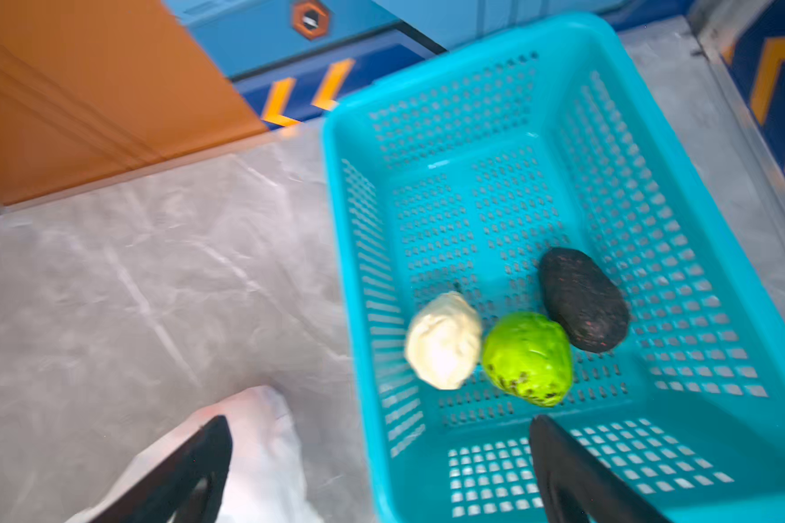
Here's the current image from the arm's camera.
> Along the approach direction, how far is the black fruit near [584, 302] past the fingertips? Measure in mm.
148 millimetres
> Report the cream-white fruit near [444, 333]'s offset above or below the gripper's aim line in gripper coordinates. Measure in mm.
down 78 millimetres
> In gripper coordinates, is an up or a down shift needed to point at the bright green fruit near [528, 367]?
down
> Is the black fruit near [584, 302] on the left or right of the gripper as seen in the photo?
right
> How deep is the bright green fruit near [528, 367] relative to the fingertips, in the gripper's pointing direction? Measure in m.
0.113 metres
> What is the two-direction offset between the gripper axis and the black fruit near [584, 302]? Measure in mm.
right 166 millimetres, down 50 millimetres
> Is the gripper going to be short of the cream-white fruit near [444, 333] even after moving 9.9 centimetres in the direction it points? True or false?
true
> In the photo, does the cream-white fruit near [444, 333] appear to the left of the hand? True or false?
false
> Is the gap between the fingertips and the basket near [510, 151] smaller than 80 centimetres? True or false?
true
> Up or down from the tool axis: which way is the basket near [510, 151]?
up
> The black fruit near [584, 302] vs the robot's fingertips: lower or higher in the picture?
higher
